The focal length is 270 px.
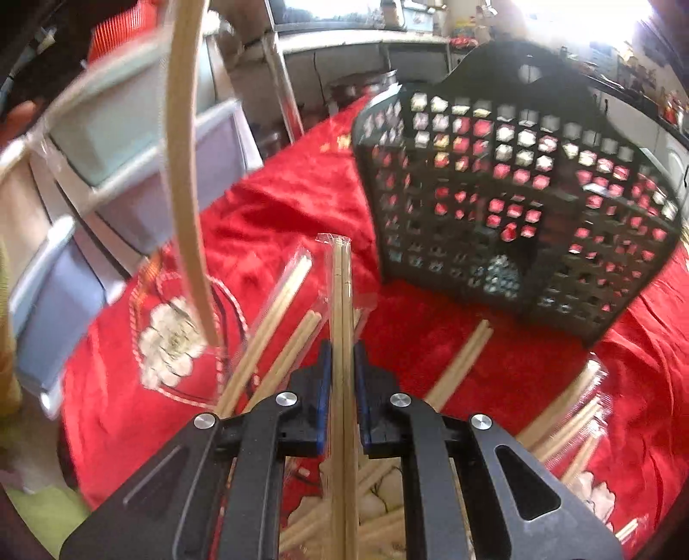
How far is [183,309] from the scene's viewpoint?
8.41 inches

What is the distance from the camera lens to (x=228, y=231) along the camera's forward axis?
0.275 m

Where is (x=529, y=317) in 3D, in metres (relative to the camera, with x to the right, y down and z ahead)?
(0.124, 0.022, 0.142)

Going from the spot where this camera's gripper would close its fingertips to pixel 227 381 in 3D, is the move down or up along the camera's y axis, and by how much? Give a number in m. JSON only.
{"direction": "down", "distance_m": 0.032}

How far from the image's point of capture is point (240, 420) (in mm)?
70

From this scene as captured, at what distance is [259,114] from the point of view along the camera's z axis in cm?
68.0

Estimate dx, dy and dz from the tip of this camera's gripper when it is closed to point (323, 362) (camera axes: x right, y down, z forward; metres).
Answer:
(-0.009, -0.005, -0.028)

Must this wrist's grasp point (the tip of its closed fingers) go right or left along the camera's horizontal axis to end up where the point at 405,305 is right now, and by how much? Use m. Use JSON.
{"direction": "right", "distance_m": 0.043}

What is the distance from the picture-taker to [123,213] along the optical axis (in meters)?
0.288

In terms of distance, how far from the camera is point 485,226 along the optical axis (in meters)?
0.112

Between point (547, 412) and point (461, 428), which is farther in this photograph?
point (547, 412)

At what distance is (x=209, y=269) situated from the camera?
0.240m

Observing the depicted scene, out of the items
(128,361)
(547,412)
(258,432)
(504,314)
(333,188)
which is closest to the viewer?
(258,432)

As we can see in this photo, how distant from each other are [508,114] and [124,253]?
523 millimetres

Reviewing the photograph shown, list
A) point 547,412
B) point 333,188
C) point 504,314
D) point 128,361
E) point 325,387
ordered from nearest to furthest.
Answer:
point 325,387, point 547,412, point 504,314, point 128,361, point 333,188

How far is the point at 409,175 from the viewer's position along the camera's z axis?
0.117 m

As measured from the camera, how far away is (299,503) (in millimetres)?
108

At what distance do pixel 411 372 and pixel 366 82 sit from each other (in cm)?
76.5

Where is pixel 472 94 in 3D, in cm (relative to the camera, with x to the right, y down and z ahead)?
(7.8, -11.3, 11.4)

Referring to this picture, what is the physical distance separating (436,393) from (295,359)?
0.299 feet

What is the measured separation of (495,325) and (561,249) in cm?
7.6

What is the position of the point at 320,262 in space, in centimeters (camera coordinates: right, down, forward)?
(-1.8, -1.7, 21.6)

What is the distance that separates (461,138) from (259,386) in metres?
0.210

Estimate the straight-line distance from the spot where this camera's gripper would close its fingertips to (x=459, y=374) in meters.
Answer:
0.070

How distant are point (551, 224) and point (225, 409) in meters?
0.210

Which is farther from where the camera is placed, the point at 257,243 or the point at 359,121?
the point at 257,243
